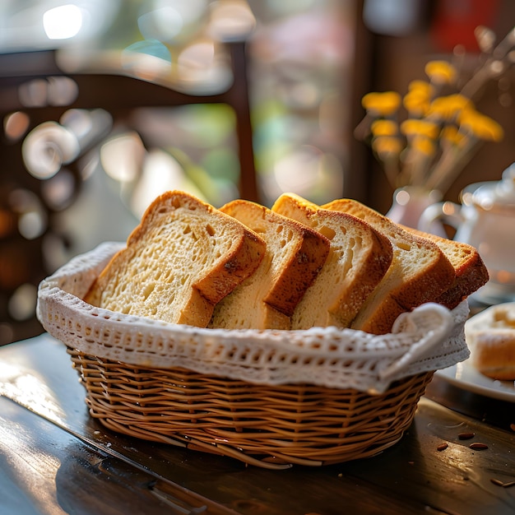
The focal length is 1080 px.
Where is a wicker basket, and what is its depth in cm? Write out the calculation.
Location: (232, 396)
Edge pixels: (41, 321), (413, 413)
Size in pixels = √((413 − 41)² + (413 − 321)²) = 383 px
Physical size ≈ 23.9 cm
Distance from the camera = focal length × physical size ÷ size in pixels = 1080 × 23.9 ÷ 383 = 67.4 cm
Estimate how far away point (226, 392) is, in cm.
66.1
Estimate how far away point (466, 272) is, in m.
0.75
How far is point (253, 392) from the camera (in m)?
0.66
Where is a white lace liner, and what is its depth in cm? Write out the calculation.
Location: (251, 347)
Edge pixels: (37, 314), (461, 360)
Size in pixels = √((461 − 37)² + (360 − 314)²) = 426 px
Physical size ≈ 25.4 cm
Distance from the camera = focal length × physical size ÷ size in pixels = 1080 × 25.4 ÷ 426 = 64.4 cm
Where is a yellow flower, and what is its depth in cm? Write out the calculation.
Location: (449, 106)
Edge pixels: (429, 111), (470, 101)
Size in pixels = √((470 − 429)² + (111 − 101)²) = 42 px
Physical size ≈ 4.4 cm
Distance from the camera = focal length × physical size ÷ size in pixels = 1080 × 4.4 ÷ 42 = 113.1 cm
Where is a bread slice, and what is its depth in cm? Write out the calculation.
Location: (178, 262)
Edge pixels: (86, 301), (251, 230)
Size in pixels = √((251 − 86)² + (301 − 230)²) = 180 px
Physical size ≈ 12.7 cm
Distance from the camera = focal length × physical size ÷ size in pixels = 1080 × 12.7 ÷ 180 = 76.2 cm
